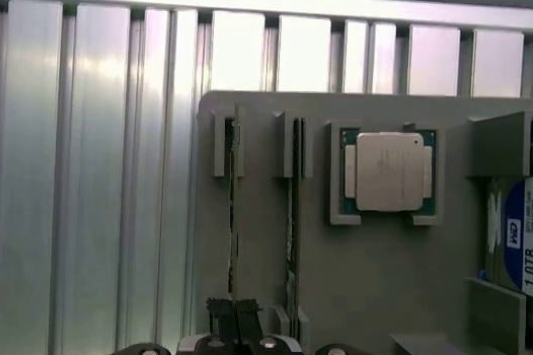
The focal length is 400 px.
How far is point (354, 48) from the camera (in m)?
0.240
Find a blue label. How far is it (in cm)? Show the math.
Pixel: (514, 207)
Endpoints: (511, 279), (513, 186)
Apparent span = √((513 - 511)² + (279 - 186)²) = 93 px
True span ≈ 4.9 cm
Depth = focal length · true span / apparent span = 400 · 4.9 / 93 = 21.1 cm
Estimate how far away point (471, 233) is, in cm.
23.4
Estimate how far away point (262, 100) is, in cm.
23.1
